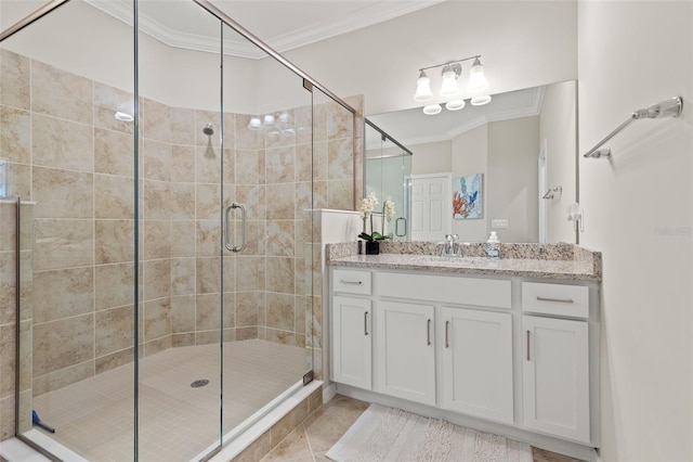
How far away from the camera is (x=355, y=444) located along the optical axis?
1.66 meters

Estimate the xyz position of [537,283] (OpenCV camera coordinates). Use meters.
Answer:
(0.91, 0.25, 1.56)

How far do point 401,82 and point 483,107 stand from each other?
671mm

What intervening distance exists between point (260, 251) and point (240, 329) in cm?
47

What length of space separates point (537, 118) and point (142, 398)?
2.79 metres

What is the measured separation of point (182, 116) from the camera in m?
1.89

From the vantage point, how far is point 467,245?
2326 mm

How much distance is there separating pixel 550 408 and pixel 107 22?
9.34ft

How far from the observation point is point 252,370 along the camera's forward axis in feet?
6.48

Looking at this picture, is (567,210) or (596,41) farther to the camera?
(567,210)

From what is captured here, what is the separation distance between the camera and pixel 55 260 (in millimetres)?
1606

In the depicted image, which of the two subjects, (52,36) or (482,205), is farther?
(482,205)

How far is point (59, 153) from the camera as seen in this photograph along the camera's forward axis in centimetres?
161

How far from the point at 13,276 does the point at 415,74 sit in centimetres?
270

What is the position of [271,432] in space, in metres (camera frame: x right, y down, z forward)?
(-0.37, 0.99, 1.62)

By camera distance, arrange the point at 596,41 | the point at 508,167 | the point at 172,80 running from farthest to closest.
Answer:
the point at 508,167
the point at 172,80
the point at 596,41

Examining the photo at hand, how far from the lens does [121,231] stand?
68.5 inches

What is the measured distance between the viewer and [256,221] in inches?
77.9

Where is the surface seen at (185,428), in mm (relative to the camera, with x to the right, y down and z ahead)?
(-785, 965, 1604)

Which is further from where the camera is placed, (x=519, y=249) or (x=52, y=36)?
(x=519, y=249)

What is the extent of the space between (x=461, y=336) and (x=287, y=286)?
1078 mm

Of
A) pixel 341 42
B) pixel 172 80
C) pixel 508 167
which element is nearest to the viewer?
pixel 172 80

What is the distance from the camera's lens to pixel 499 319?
1.63 m
